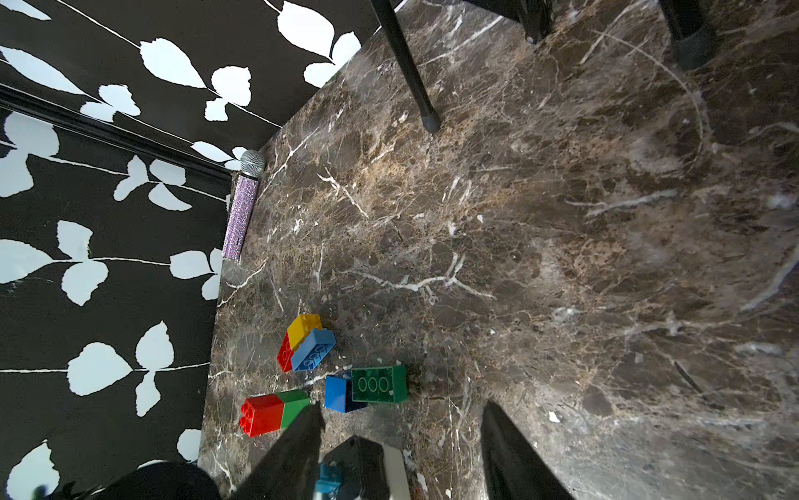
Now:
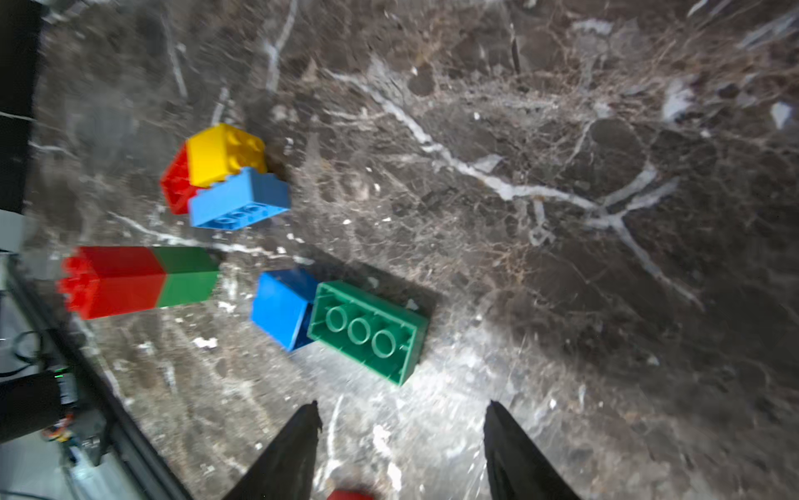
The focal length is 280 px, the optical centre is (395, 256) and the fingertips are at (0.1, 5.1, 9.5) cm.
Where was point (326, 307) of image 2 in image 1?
[357, 380]
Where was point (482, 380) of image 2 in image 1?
[438, 385]
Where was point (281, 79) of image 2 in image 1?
[322, 284]
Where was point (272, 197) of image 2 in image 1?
[327, 339]
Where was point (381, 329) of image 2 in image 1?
[381, 377]
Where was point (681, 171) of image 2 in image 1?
[464, 250]
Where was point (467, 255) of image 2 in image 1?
[411, 323]
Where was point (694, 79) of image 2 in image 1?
[453, 218]
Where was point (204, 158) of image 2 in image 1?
[294, 334]
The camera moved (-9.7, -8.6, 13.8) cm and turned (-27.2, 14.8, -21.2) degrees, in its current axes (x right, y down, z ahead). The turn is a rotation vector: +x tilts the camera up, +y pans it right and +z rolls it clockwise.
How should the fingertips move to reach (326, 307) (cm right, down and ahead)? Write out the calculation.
In image 1: (357, 380)
Lens distortion: small, but non-square pixels can throw off triangulation
Depth by eye ~ 17.2 cm
Right of the camera ~ -4.3 cm
Down from the camera ~ 2.9 cm
Offset = (right, down, depth) - fingertips = (-4.3, 2.9, 17.2) - (0.1, 5.1, 9.5) = (-4.4, -2.2, 7.7) cm
If I closed now, would that point be between the fingertips? no
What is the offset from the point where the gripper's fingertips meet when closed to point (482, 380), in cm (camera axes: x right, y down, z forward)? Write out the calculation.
In image 1: (438, 385)
Lens distortion: small
Without the rotation = (438, 385) rotated by (27.2, -14.8, 21.2) degrees = (343, 240)
Disparity in y = 240 - 380 = -140 px
Pixels from centre = 240 - 256 = -16 px
Depth = (focal length * move down - pixels from centre * move ahead) / disparity = (280 * (-8.6) - (-16) * 13.8) / (-140) = (-2408 - (-220.8)) / (-140) = -2187.2 / (-140) = 15.6 cm
Right of the camera ~ 4.9 cm
Down from the camera ~ 6.4 cm
Offset = (right, down, depth) - fingertips = (4.9, 6.4, 15.6) - (0.1, 5.1, 9.5) = (4.8, 1.3, 6.1) cm
If I closed now, would that point be between the fingertips? no
